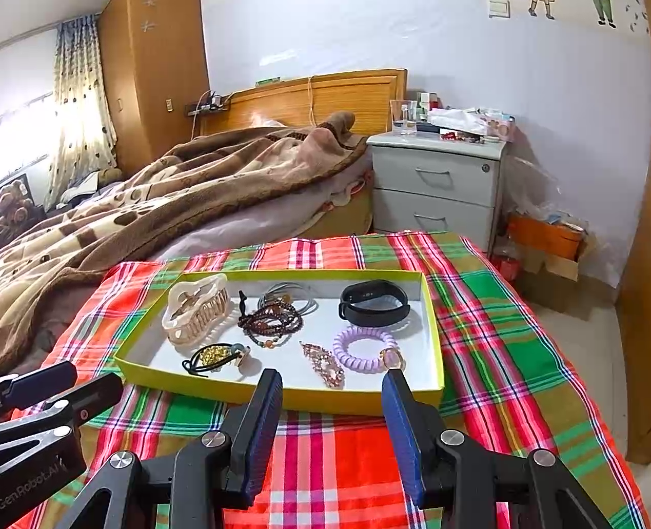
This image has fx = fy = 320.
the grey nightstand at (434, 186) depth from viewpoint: 0.864 m
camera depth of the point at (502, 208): 0.988 m
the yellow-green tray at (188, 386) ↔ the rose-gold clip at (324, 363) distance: 0.114 m
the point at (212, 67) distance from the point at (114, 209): 1.501 m
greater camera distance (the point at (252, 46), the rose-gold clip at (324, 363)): the point at (252, 46)
